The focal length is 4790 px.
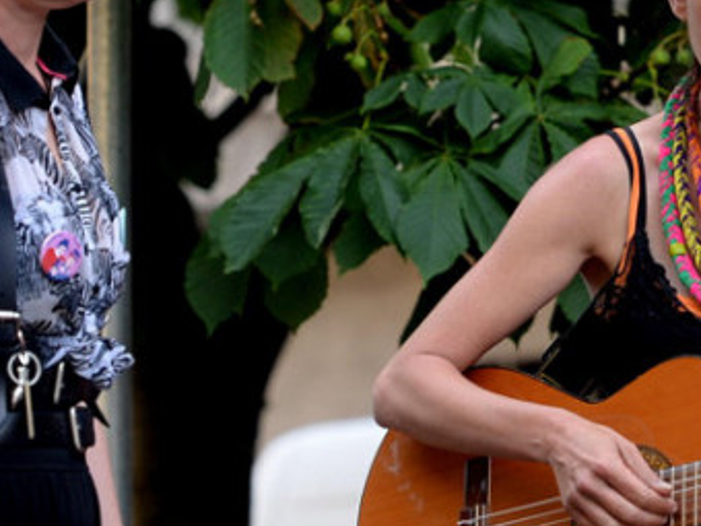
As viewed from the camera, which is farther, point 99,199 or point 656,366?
point 656,366

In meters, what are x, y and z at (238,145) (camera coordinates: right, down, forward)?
(-0.33, -0.35, 14.11)

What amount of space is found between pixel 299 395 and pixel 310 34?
16491mm

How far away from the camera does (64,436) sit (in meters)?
5.78

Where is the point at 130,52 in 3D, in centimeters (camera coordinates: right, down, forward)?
(-52, -50, 1148)

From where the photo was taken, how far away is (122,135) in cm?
1065

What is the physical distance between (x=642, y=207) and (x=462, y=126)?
8.62 ft

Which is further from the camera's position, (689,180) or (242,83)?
(242,83)

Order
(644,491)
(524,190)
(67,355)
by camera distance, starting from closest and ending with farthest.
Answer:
1. (67,355)
2. (644,491)
3. (524,190)

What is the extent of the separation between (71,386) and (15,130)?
32cm

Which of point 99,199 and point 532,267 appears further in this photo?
point 532,267

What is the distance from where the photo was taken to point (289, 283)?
10261mm

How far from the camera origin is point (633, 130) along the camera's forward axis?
24.8 ft

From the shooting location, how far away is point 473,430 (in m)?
7.65

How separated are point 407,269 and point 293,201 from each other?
1.05 feet

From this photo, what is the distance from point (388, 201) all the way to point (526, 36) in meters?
0.76

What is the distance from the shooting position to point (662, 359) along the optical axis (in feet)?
23.9

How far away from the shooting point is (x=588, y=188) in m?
7.41

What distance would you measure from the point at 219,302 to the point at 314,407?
16.6m

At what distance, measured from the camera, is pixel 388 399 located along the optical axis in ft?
25.9

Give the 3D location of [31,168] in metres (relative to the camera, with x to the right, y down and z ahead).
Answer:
(-0.38, -0.11, 5.79)

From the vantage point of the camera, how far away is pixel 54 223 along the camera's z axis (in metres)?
5.73

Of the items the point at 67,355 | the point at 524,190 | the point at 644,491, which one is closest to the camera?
the point at 67,355
